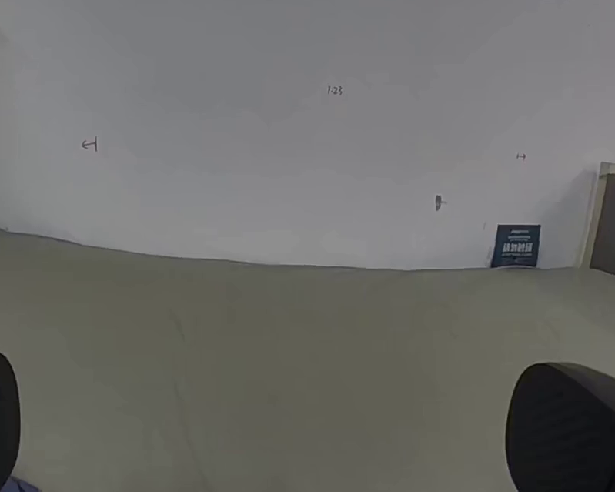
Camera distance of the spot at (61, 5) in centimeters? Tell me briefly.
Close to 90.2 centimetres.
Camera distance of the spot at (155, 425) in centimeters? Tell me briefly.
Close to 50.7 centimetres.
Camera distance of the spot at (158, 406) in centimeters? Tell me briefly.
Close to 54.2 centimetres.
Camera distance of the spot at (219, 273) in centimeters? Tell me briefly.
Close to 102.8 centimetres.
Camera distance of the spot at (75, 315) in centimeters? Tell me briefly.
Close to 71.4 centimetres.
Camera distance of the spot at (115, 379) in centimeters? Tell me briefly.
Close to 57.5 centimetres.
Camera-to-spot at (456, 426) range in centimeters? Tell me briefly.
The spot at (456, 426) sits about 56.9 centimetres away.
